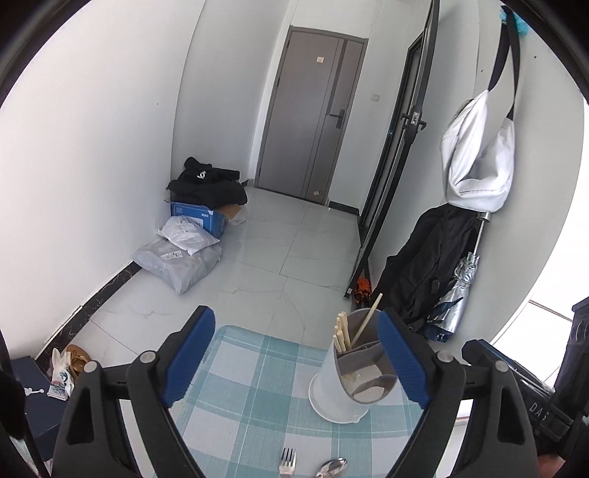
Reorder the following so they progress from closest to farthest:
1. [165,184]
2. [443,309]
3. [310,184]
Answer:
1. [443,309]
2. [165,184]
3. [310,184]

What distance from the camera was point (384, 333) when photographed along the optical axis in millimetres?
101

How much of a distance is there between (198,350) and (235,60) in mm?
1840

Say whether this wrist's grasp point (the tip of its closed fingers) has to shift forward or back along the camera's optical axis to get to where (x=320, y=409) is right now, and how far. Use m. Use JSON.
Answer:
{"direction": "forward", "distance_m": 0.156}

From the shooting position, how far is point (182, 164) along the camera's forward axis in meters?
1.188

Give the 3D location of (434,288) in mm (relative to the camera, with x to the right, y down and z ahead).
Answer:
(332, 88, 455)

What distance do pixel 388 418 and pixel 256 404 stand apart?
0.767ft

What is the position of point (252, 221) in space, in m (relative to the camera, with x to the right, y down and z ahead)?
(-0.324, -0.229, 1.748)

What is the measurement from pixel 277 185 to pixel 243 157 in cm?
53.6

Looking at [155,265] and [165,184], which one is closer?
[155,265]

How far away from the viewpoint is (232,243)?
1.432m

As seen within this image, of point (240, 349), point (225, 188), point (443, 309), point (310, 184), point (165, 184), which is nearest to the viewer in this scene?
point (240, 349)

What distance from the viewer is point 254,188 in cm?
247.6

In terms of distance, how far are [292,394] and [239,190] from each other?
1313 mm

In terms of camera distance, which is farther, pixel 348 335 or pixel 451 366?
pixel 348 335

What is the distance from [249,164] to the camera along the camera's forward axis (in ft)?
7.633

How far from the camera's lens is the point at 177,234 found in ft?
3.541

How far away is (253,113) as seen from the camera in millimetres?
1918

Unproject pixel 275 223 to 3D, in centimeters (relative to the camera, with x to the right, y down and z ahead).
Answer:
(-14.4, -22.4, 181.7)

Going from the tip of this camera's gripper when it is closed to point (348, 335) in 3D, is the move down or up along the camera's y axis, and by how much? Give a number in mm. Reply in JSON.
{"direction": "down", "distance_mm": 69}

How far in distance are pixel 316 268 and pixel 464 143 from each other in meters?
1.144

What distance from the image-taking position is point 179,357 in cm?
7.2

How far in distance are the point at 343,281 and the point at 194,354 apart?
1318 millimetres

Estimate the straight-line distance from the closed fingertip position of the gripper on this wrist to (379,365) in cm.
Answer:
25.5

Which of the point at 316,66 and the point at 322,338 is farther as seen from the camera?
the point at 316,66

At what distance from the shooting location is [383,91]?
5.625ft

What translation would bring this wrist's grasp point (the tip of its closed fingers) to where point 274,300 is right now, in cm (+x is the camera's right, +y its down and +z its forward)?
(-9.2, 20.7, 95.4)
